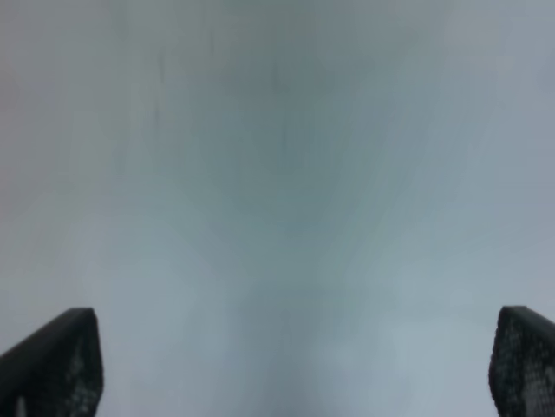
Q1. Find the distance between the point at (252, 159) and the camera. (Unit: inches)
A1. It's about 12.4 in away.

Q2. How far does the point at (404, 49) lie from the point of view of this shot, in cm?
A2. About 30.2 cm from the camera.

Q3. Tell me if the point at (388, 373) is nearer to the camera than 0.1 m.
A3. No.

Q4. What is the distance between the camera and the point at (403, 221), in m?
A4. 0.318 m, roughly.

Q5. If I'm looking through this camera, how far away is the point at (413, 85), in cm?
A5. Close to 30.5 cm.

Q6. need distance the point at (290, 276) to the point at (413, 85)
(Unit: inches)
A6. Around 5.3 in.

